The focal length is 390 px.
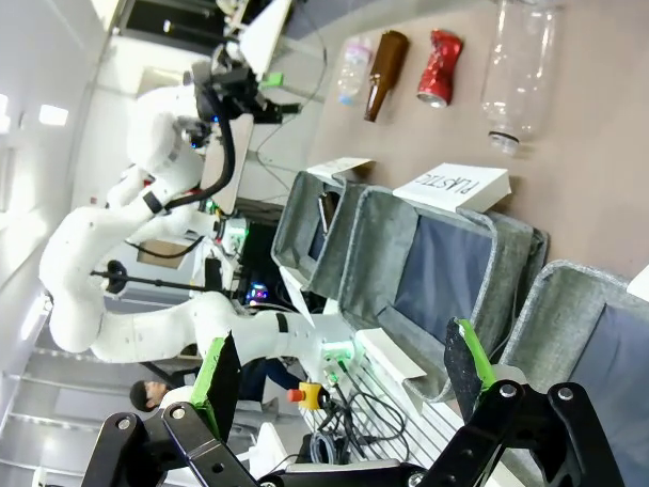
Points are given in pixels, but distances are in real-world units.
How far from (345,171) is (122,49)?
5.463 metres

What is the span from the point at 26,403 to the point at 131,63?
4542mm

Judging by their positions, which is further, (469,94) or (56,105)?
(56,105)

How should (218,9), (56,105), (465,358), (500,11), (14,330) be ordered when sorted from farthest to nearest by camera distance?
(218,9) > (56,105) > (14,330) > (500,11) > (465,358)

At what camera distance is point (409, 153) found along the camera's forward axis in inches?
26.69

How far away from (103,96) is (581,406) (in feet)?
19.404

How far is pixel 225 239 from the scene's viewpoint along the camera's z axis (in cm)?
200.7

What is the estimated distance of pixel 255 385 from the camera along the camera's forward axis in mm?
2346

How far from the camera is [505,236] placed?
0.371 m

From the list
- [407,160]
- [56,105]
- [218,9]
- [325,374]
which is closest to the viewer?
[407,160]

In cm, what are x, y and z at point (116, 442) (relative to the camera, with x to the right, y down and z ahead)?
(-5.6, 5.3, 8.5)

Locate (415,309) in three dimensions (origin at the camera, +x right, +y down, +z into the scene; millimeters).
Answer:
(144, 104, 597)

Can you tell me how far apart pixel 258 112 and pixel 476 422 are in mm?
662

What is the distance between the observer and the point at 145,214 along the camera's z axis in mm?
671

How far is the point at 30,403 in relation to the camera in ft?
8.553

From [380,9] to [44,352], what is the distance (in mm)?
4519

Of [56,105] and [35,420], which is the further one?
[56,105]

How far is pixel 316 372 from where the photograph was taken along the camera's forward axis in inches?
39.01

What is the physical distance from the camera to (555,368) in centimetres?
34.7

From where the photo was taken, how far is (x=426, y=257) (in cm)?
59.2

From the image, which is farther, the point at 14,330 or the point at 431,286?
the point at 14,330

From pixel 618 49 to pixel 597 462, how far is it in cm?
47.6

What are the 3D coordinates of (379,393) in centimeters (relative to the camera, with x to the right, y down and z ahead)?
(12.3, 33.5, 81.9)
